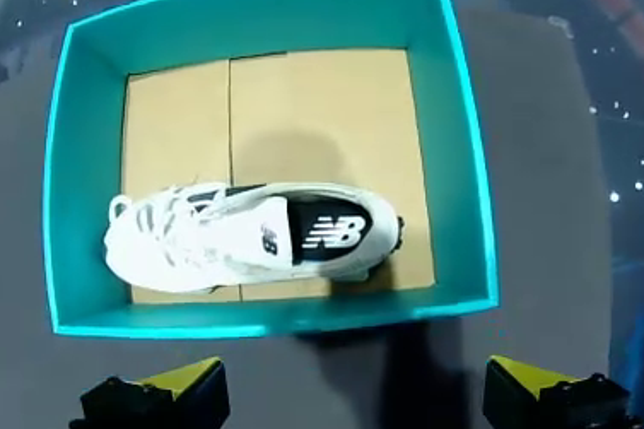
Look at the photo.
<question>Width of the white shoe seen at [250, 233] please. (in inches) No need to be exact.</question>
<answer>3 inches</answer>
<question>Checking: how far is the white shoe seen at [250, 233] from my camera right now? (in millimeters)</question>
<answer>278 millimeters</answer>
